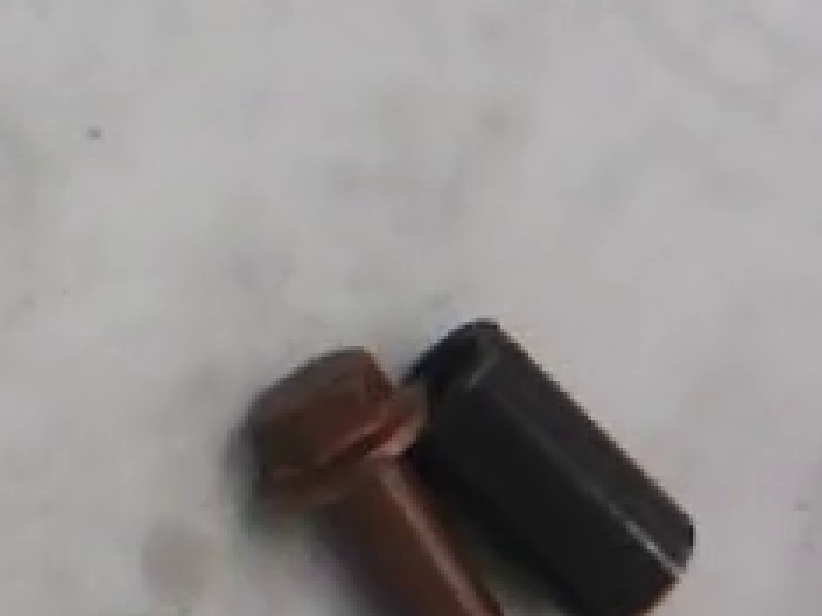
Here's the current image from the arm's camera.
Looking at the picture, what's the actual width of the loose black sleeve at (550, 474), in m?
0.017 m.
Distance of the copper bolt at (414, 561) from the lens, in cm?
17.8 cm.
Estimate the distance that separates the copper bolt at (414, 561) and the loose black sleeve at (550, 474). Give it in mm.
17 mm.
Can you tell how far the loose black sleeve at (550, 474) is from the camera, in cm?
18.2 cm.
